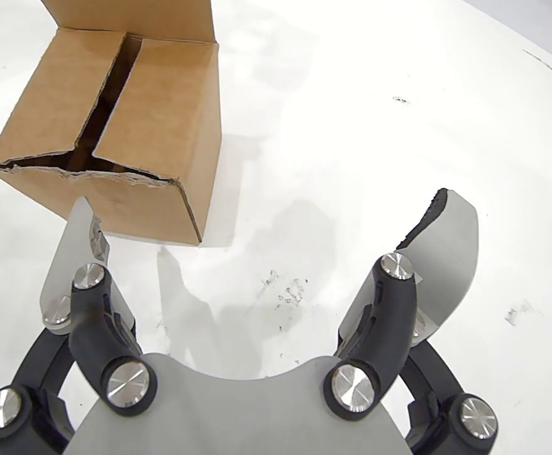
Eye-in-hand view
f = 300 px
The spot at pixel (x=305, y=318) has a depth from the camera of 0.19m.
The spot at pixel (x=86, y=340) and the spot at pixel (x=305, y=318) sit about 0.13m from each other.
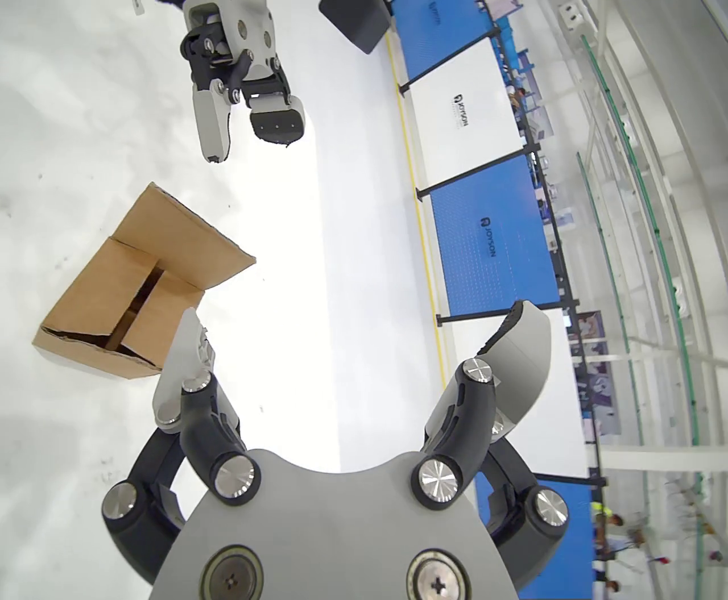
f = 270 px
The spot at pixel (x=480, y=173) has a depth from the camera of 2.62m.
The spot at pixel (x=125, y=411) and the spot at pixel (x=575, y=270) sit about 4.41m from each other.
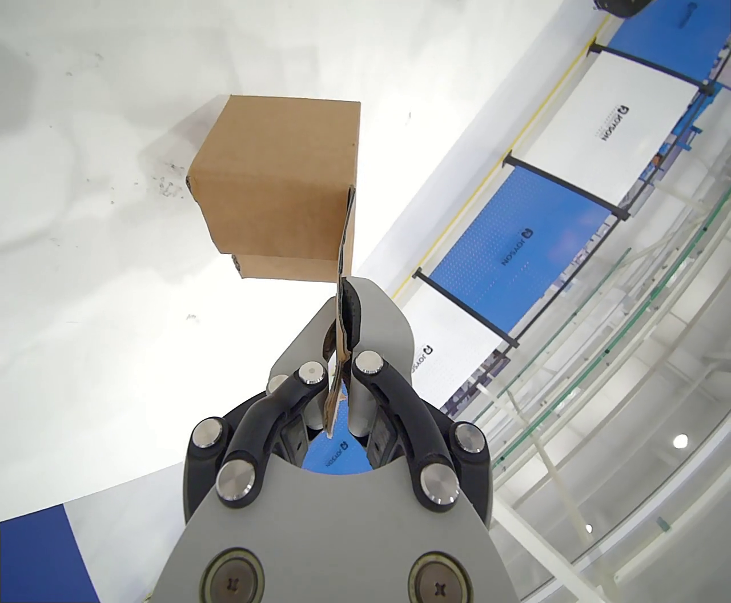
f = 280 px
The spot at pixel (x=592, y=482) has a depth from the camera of 3.29m.
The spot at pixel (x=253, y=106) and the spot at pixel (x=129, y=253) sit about 0.14m from each other.
